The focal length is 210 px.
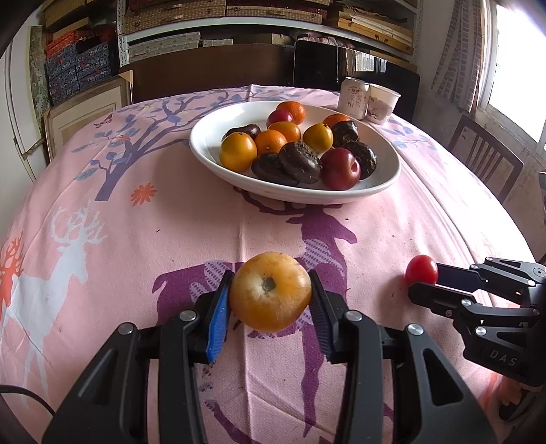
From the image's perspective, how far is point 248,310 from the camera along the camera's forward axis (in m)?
0.093

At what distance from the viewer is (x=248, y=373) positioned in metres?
0.099

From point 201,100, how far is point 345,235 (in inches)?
17.17

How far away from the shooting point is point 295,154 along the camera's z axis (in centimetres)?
16.6

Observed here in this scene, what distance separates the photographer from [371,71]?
95.0 centimetres

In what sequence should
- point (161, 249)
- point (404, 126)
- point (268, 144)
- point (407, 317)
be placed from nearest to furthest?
point (407, 317)
point (161, 249)
point (268, 144)
point (404, 126)

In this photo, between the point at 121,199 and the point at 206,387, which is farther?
the point at 121,199

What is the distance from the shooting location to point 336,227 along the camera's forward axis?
181 mm

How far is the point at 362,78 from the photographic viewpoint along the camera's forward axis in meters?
0.975

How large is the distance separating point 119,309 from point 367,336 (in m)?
0.153

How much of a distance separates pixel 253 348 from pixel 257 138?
18.9 centimetres

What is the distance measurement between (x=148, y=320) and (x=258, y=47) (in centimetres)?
121.2

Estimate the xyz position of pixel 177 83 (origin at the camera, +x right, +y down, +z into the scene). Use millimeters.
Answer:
(-491, -722, 850)

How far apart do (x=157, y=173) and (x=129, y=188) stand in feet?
0.122

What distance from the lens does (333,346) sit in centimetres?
6.6

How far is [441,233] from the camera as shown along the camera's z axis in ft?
0.602

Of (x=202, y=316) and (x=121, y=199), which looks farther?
(x=121, y=199)

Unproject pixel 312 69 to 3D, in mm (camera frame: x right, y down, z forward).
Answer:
(214, -810, 907)

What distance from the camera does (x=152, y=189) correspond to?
7.77 inches

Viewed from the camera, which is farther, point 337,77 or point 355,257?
point 337,77

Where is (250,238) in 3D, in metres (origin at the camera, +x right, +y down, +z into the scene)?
(-0.018, 0.013, 0.165)

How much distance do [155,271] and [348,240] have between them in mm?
156

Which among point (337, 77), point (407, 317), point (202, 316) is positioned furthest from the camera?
point (337, 77)
